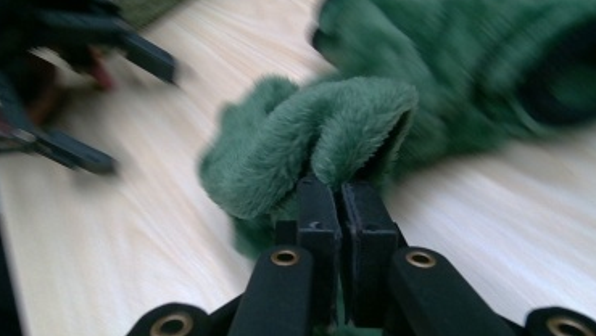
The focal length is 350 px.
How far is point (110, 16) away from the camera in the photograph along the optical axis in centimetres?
24.4

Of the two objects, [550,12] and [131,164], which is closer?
[550,12]

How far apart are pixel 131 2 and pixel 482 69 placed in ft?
0.947

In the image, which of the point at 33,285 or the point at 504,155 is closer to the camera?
the point at 504,155

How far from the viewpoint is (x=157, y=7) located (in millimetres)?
316

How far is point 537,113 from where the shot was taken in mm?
142

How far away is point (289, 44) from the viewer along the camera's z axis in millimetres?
255

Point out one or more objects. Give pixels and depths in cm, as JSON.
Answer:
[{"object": "green plush", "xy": [319, 134], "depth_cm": 11.1}]

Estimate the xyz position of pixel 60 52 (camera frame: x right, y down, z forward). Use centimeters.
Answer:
(-16.9, -8.2, 24.9)

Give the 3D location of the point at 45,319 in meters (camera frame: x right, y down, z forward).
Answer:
(-0.133, 0.080, 0.181)

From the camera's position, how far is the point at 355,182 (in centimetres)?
9.8

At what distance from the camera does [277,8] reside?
286mm

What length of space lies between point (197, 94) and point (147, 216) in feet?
0.318

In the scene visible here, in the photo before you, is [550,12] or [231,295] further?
[231,295]

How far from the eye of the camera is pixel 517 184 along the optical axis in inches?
6.10

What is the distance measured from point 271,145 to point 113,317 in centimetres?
13.2

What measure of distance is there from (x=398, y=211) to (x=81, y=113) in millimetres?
260

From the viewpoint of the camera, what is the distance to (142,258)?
18.6 centimetres
